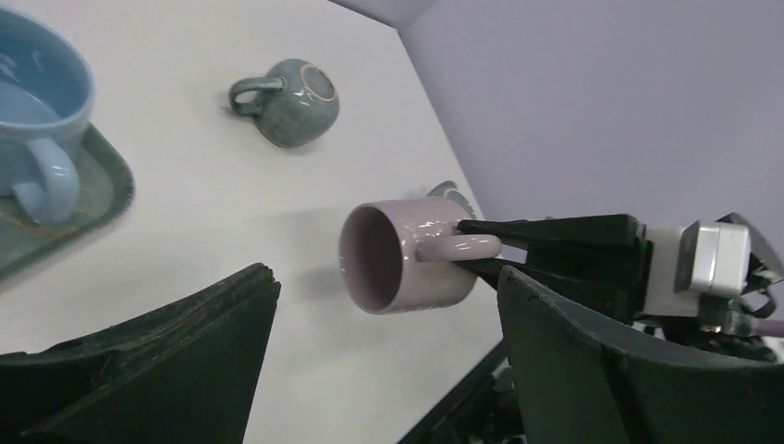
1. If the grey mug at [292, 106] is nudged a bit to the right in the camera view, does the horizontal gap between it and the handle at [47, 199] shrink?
no
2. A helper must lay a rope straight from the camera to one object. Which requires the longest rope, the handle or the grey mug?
the grey mug
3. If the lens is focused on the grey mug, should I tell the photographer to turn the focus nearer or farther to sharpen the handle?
nearer
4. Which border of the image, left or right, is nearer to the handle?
left
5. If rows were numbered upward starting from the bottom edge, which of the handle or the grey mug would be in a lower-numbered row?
the handle
